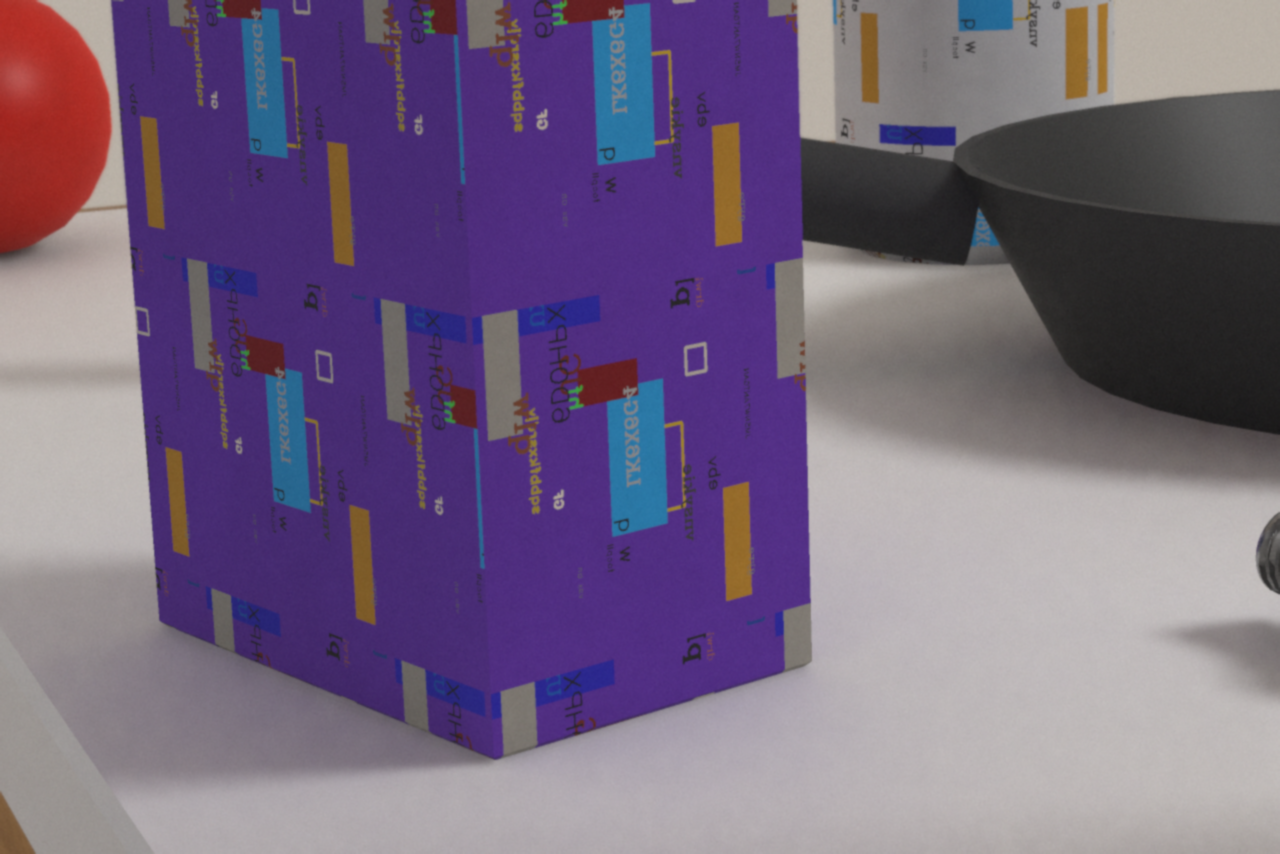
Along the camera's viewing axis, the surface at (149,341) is 42 centimetres out.
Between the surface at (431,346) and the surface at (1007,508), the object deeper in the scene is the surface at (1007,508).
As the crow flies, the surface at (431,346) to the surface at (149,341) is 8 centimetres.
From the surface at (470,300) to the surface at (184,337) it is 8 centimetres.
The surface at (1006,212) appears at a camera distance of 57 centimetres.
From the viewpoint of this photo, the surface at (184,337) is 42 centimetres away.
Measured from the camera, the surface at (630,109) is 37 centimetres away.
